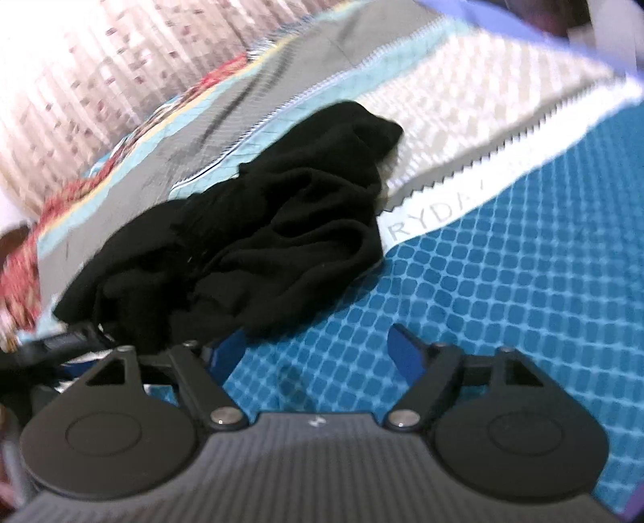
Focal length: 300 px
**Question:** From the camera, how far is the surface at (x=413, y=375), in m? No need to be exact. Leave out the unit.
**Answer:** 0.09

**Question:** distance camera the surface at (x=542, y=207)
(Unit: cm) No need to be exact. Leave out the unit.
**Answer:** 14

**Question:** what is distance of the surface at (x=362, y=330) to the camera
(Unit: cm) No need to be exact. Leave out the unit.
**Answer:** 16

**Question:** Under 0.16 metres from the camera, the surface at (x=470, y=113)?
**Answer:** no

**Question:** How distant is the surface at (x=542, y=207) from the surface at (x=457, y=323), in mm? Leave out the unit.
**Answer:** 93

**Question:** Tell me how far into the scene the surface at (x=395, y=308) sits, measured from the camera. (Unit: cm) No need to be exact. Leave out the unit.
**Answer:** 16

